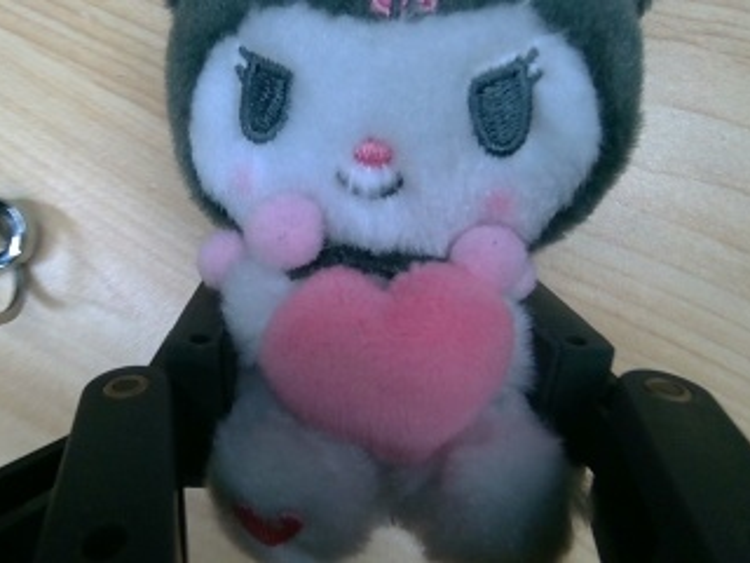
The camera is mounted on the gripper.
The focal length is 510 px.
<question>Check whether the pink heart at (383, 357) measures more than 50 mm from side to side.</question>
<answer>nope</answer>
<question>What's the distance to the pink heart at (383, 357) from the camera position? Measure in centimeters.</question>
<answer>I'd say 7 cm.</answer>
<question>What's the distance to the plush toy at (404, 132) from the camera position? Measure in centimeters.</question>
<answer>7 cm or so.</answer>
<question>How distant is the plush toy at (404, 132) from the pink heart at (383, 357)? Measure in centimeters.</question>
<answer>~3 cm</answer>
